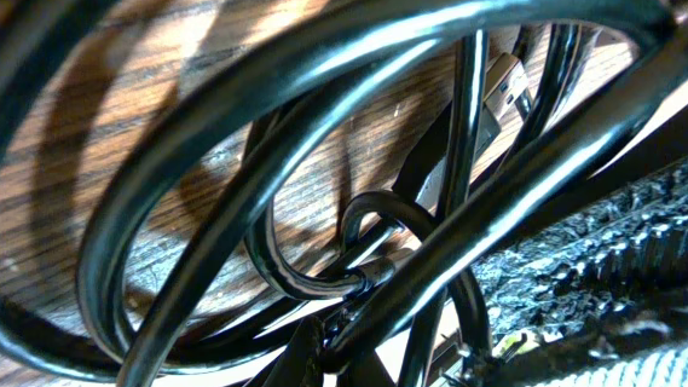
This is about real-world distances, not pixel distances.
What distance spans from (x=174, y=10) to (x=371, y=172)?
0.059 meters

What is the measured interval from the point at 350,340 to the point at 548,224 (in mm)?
43

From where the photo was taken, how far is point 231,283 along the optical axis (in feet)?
0.293

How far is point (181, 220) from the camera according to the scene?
6.7 centimetres

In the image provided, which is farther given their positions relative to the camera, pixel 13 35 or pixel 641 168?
pixel 641 168

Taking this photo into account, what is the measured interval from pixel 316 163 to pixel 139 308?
0.044 metres

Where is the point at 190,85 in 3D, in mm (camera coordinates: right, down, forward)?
(-21, -14, 52)

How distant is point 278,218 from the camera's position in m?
0.084

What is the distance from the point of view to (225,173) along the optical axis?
6.6cm

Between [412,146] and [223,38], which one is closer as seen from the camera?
[223,38]

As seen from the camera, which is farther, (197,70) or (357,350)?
(357,350)

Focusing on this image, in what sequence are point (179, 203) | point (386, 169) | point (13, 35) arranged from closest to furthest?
1. point (13, 35)
2. point (179, 203)
3. point (386, 169)

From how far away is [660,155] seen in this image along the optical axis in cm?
7.1

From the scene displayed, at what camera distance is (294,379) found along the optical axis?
63mm

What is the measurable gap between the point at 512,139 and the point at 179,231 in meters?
0.116

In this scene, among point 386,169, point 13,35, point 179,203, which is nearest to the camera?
point 13,35

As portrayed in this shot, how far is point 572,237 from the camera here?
0.243 ft

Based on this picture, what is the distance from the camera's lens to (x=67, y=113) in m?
0.045

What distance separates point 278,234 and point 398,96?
0.039m

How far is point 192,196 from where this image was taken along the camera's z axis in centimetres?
6.5

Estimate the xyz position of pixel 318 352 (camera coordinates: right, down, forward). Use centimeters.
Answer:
(-0.5, 3.0, 7.4)

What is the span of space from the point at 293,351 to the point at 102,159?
0.152 feet

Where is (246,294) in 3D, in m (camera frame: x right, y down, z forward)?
(-0.024, 0.025, 0.095)
